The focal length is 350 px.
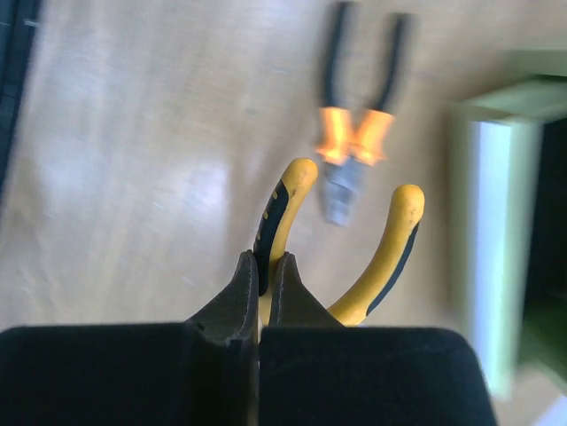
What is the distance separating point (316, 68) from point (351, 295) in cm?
14.6

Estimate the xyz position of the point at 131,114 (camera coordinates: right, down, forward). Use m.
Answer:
(-0.092, -0.060, 0.206)

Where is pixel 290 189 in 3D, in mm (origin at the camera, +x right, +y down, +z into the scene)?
(1, -9, 124)

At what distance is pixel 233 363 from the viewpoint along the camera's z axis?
4.8 cm

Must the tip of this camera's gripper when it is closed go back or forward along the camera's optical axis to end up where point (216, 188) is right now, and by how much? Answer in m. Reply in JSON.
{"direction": "forward", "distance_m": 0.088}

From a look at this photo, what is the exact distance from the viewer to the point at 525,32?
0.794 feet

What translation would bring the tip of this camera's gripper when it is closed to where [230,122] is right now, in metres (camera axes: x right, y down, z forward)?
(-0.029, -0.079, 0.072)

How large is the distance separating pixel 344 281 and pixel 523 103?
18.0 centimetres

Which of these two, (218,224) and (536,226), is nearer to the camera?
(218,224)

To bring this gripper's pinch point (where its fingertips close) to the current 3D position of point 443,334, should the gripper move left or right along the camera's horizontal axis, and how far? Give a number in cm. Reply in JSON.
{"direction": "right", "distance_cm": 2.1}

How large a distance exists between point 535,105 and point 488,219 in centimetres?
7.0

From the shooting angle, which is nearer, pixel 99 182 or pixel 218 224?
pixel 99 182

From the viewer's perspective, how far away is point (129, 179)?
8.70 inches

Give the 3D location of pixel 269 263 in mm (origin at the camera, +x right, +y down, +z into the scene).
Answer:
(-6, 18, 129)

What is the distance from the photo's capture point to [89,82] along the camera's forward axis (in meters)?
0.194

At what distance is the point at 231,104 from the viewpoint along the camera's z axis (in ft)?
0.711

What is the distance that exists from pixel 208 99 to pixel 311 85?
0.216 feet

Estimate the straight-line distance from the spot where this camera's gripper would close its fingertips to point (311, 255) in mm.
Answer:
133

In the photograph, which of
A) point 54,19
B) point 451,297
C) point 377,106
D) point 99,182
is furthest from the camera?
point 451,297

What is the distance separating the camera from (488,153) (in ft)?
0.642

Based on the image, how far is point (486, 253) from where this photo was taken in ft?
0.747

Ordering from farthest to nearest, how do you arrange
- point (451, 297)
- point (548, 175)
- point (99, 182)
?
1. point (451, 297)
2. point (548, 175)
3. point (99, 182)

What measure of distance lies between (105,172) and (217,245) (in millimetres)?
88

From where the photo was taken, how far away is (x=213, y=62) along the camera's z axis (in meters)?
0.204

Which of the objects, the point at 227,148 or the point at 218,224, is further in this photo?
the point at 218,224

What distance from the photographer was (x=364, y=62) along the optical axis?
0.737ft

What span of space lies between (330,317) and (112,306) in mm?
229
